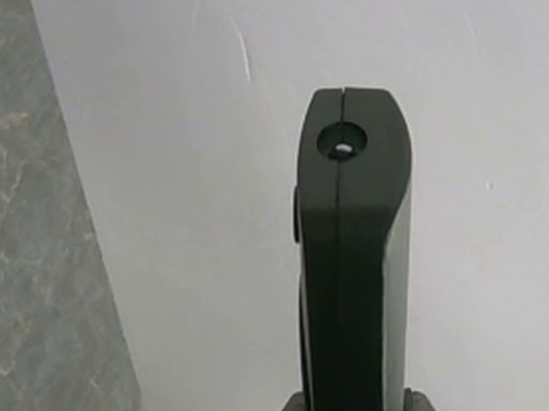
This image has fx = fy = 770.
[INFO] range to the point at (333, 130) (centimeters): 9.5
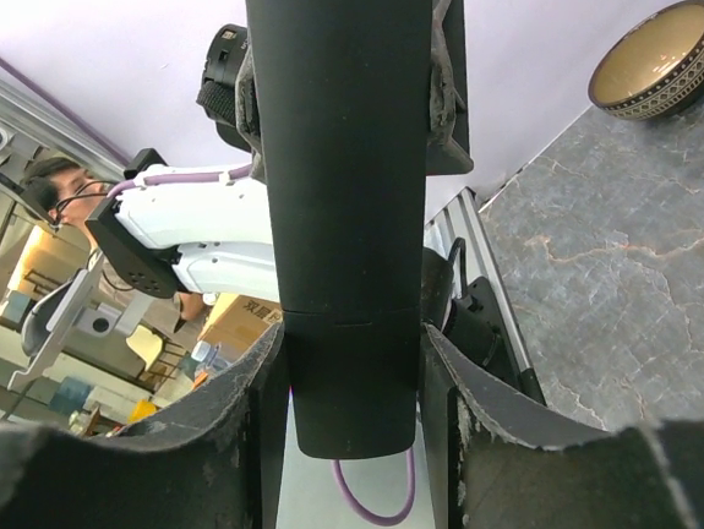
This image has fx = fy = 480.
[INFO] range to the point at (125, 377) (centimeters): 405.2
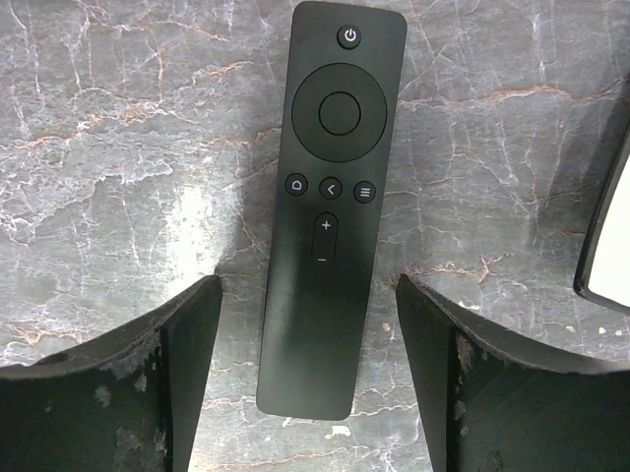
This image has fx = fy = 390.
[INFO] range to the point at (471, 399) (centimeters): 8.1
